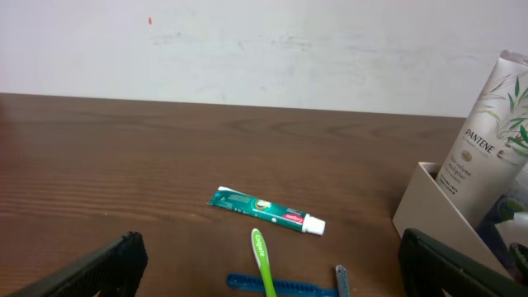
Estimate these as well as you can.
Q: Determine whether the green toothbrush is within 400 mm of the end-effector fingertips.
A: yes
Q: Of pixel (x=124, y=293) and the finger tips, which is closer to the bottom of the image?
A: Pixel (x=124, y=293) is closer to the bottom edge than the finger tips.
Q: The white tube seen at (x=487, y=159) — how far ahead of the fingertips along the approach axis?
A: Still 126 mm.
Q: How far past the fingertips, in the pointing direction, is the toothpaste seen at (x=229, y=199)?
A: 203 mm from the fingertips.
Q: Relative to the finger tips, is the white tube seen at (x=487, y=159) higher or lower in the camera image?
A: The white tube seen at (x=487, y=159) is higher in the camera image.
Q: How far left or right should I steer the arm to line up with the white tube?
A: I'd say 186 mm to the right.
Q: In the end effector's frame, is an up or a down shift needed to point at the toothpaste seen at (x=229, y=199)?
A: Go down.
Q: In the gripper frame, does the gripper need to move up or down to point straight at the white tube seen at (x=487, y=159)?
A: Go down.
